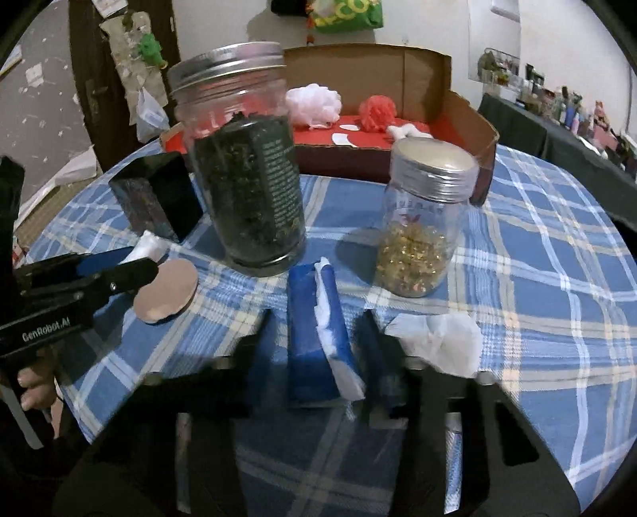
Determine whether the crumpled white tissue seen at (440, 344) or the spot at (351, 199) is closer to the camera. Reply in plain English.
The crumpled white tissue seen at (440, 344) is closer to the camera.

For this image, is the blue-and-white folded cloth seen at (319, 334) less than 20 cm away from the camera? True or false?
True

Work out how far the spot at (116, 168) is from the camera's viewpoint. Reply in plain English.
Depth: 39.0 cm.

I want the one farther from the camera, the spot at (368, 270) or the spot at (463, 357). Reply in plain English.
Looks like the spot at (368, 270).

closer to camera: the spot at (368, 265) or the spot at (453, 202)? Reply in plain English.
Should be the spot at (453, 202).

